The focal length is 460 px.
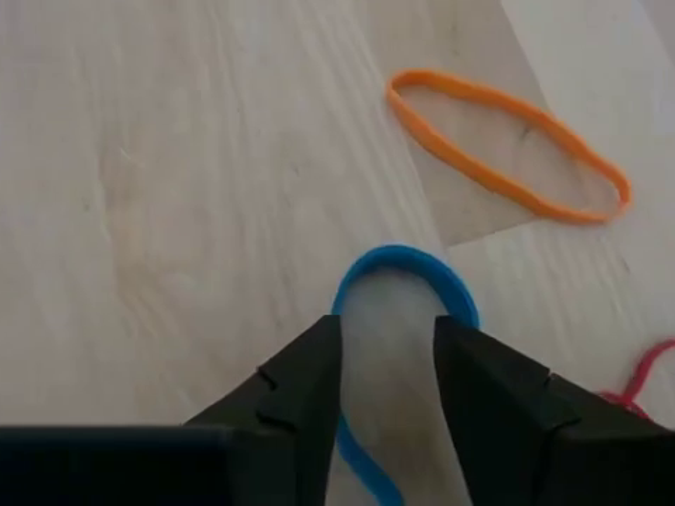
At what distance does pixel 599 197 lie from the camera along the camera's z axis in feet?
0.45

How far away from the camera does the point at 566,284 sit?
12.9 cm

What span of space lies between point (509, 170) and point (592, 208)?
0.03 meters

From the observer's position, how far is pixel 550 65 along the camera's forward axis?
14.8cm

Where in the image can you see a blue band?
[404,281]

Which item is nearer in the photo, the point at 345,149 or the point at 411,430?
the point at 411,430

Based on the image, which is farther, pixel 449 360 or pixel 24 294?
pixel 24 294

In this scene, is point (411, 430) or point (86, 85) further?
point (86, 85)

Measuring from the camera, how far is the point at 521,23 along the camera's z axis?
0.15 m

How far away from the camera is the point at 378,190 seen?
5.38 inches

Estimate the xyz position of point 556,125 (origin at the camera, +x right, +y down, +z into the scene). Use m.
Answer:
(0.067, -0.039, 0.139)

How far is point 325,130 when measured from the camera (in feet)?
0.47

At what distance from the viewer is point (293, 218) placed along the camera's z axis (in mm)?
135

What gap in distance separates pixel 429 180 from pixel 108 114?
103 mm

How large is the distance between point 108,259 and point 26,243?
0.084 feet

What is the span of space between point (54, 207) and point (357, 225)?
0.09 metres

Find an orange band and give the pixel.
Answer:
[506, 145]

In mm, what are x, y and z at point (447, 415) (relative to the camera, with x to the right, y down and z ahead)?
(23, 34, 94)

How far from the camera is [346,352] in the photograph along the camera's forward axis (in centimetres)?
12.4
